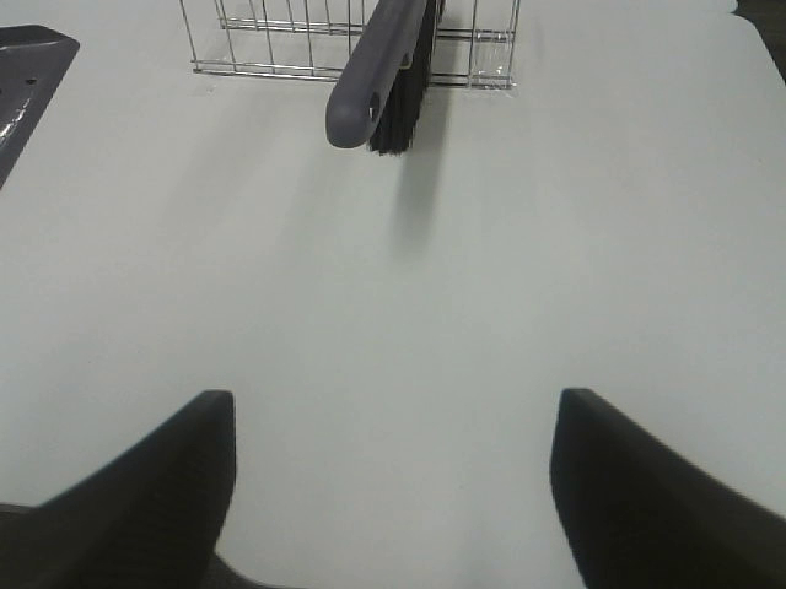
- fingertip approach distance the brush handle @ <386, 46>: 31.2 cm
